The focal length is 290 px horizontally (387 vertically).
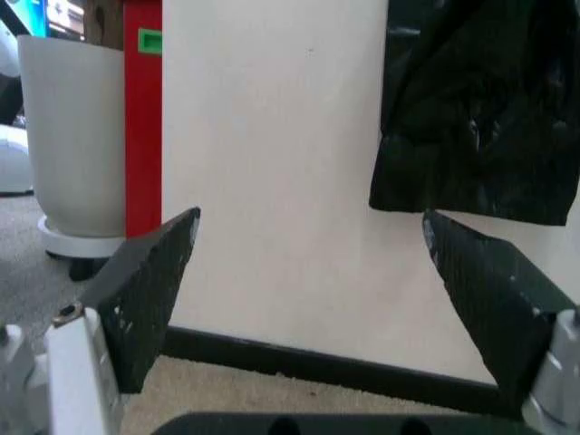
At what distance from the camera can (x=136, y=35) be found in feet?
2.249

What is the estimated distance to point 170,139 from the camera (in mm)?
568

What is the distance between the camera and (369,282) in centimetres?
58.1

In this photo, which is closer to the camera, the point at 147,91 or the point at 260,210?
the point at 260,210

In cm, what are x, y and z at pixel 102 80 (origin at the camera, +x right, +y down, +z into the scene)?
(-48.6, -26.7, 75.0)

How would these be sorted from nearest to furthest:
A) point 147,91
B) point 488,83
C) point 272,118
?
point 488,83 < point 272,118 < point 147,91

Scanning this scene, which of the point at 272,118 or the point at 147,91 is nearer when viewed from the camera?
the point at 272,118

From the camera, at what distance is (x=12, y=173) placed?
1401mm

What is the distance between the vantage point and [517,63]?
0.432 metres

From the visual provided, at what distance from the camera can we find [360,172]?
548 mm

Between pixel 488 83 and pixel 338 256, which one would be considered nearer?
pixel 488 83

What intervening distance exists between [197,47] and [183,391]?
0.487m

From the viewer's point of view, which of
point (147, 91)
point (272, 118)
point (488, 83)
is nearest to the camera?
point (488, 83)

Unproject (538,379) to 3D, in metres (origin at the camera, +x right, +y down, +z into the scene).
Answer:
(0.064, 0.031, 0.076)

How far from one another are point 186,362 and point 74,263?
0.491m

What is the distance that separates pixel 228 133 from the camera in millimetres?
557

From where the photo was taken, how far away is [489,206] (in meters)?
0.454

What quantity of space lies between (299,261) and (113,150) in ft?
1.910

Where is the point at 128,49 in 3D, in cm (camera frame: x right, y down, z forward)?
(-38.8, -30.1, 69.2)

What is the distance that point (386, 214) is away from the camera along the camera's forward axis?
0.556 meters

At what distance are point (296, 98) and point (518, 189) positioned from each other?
1.214 feet

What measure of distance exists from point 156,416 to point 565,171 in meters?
0.706

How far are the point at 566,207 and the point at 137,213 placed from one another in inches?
33.61
